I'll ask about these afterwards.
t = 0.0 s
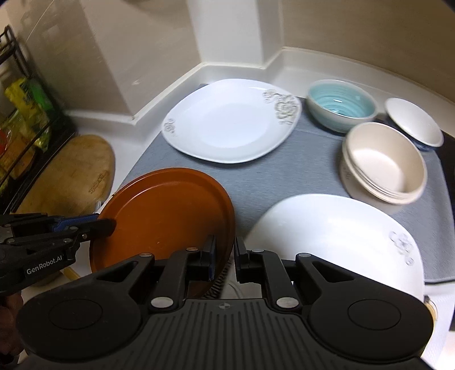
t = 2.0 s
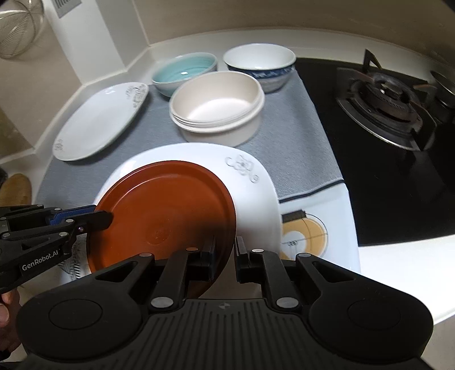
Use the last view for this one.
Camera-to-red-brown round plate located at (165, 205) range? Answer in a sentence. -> The red-brown round plate located at (165, 205) is at a depth of 184mm.
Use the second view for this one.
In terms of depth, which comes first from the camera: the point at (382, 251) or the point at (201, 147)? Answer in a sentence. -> Of the point at (382, 251) and the point at (201, 147), nearest the camera position is the point at (382, 251).
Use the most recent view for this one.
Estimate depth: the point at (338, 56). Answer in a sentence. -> The estimated depth of the point at (338, 56) from the camera is 400mm.
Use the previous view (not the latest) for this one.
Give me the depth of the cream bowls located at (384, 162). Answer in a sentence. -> The cream bowls located at (384, 162) lie at roughly 251mm from the camera.
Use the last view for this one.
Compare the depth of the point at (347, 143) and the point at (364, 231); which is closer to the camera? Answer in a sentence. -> In the comparison between the point at (347, 143) and the point at (364, 231), the closer to the camera is the point at (364, 231).
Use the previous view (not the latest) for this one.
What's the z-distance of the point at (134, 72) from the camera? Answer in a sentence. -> The depth of the point at (134, 72) is 292mm.
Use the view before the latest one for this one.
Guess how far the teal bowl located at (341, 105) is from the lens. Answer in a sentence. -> Measured from the camera, the teal bowl located at (341, 105) is 314mm away.
